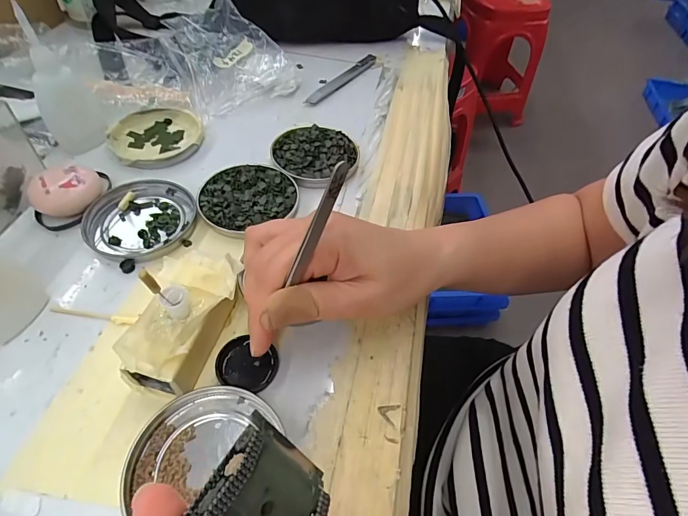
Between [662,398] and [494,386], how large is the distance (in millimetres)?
152

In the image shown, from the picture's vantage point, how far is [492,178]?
1.741 metres

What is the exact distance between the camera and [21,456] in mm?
205

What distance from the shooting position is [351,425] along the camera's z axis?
22.5 centimetres

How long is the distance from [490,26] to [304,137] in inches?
59.62

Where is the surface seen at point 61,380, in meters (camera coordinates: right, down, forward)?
(-0.164, 0.071, 0.230)

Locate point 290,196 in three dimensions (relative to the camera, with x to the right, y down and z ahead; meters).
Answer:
(-0.043, -0.050, 0.322)

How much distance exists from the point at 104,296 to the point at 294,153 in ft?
0.631

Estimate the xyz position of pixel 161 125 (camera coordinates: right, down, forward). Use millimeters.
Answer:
(-176, -128, 382)

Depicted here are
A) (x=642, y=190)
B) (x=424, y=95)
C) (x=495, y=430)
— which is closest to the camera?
(x=642, y=190)

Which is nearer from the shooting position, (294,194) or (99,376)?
(99,376)

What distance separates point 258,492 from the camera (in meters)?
0.139

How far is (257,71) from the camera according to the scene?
415 millimetres

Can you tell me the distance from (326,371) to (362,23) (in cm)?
46.5

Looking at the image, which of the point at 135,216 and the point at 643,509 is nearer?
the point at 643,509

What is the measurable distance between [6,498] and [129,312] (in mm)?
107

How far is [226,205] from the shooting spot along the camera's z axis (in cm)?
31.4

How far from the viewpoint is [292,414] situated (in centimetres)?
22.7

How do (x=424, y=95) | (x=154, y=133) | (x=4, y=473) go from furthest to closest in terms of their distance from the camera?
(x=424, y=95) > (x=154, y=133) > (x=4, y=473)

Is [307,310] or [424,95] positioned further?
[424,95]

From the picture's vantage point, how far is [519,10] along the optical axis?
1.573 metres

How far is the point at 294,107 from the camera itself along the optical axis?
42.2cm

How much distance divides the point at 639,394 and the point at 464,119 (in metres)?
1.188
